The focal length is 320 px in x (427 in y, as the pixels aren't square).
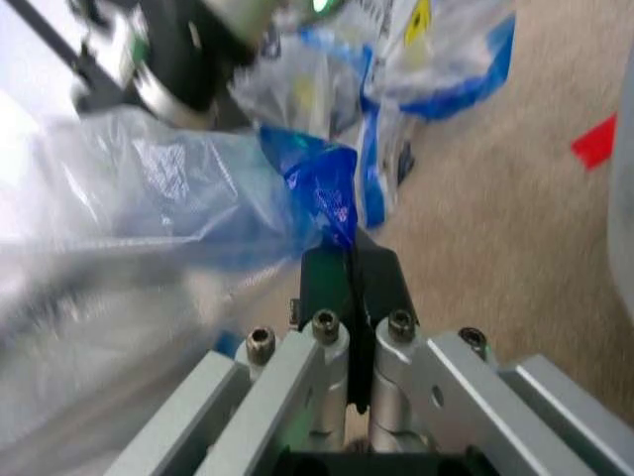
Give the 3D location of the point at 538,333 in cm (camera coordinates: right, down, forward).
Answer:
(25.6, 8.1, 36.9)

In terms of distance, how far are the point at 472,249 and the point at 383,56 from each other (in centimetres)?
33.3

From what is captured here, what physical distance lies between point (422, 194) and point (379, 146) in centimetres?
10.2

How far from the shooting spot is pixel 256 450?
2.24 inches

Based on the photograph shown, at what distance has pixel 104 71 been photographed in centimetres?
19.9

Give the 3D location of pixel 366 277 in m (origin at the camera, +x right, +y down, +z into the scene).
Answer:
(0.017, 0.009, 0.107)

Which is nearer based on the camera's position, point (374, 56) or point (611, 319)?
point (611, 319)

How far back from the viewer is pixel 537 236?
420mm

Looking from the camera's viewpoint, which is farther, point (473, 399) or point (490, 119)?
point (490, 119)

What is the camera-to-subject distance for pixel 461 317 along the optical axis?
1.436 ft

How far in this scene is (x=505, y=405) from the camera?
2.42 inches

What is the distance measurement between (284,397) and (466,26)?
0.59 meters

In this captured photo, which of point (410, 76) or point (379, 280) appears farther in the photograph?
point (410, 76)

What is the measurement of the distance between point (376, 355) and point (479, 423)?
3.0cm

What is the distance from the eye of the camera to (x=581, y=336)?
0.34 m

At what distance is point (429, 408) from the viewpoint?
7.7 cm

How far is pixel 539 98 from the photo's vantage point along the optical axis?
51.4 cm

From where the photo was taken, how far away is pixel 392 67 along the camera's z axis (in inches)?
23.89

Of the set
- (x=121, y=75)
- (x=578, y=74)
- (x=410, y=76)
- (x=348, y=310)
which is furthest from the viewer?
(x=410, y=76)

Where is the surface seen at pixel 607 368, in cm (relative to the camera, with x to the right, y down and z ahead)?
(28.8, 9.5, 31.8)

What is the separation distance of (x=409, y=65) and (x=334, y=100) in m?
0.19

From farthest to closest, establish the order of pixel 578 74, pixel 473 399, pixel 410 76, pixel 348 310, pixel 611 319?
1. pixel 410 76
2. pixel 578 74
3. pixel 611 319
4. pixel 348 310
5. pixel 473 399

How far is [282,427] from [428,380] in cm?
3.5
